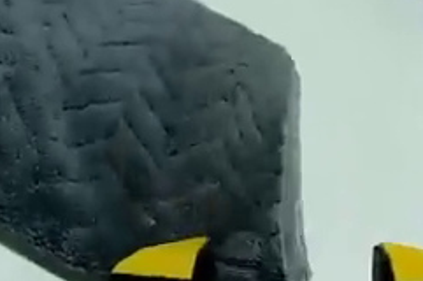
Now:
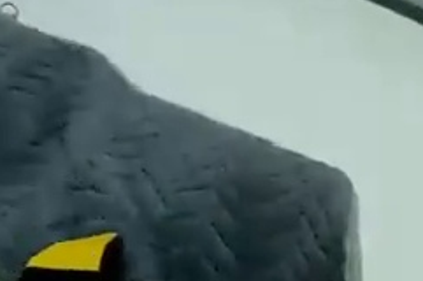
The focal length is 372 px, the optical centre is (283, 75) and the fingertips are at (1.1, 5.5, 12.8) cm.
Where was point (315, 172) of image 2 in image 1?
[255, 46]
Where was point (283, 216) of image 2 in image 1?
[219, 87]
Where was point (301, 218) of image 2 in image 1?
[238, 91]
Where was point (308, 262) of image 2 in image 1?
[243, 143]
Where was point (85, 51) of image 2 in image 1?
out of view
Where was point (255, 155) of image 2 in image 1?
[192, 17]
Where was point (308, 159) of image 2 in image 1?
[248, 31]
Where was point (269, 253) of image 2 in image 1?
[201, 127]
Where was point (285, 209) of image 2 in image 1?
[221, 79]
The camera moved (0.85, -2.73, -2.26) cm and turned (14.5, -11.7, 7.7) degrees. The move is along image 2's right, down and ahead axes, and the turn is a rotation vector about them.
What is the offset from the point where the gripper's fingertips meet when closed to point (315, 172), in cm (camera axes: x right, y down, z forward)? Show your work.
In image 1: (255, 46)
Lens distortion: too large to triangulate
Depth by eye: about 24.0 cm
Right of the camera = (x - centre x) * depth / focal length = (315 - 283) * 24.0 / 372 = 2.1 cm
Down from the camera = (y - centre y) * depth / focal length = (172 - 75) * 24.0 / 372 = 6.3 cm
Offset = (right, down, depth) - fingertips = (2.1, 6.3, 24.0) - (1.1, 5.5, 12.8) = (1.0, 0.8, 11.2) cm
Between the fingers? no
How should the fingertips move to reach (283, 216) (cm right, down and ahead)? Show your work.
In image 1: (219, 87)
Lens distortion: too large to triangulate
Depth by eye: about 19.7 cm
Right of the camera: about 0.0 cm
Down from the camera: about 7.9 cm
Offset = (right, down, depth) - fingertips = (0.0, 7.9, 19.7) - (1.1, 5.5, 12.8) = (-1.1, 2.4, 6.9) cm
Between the fingers? no
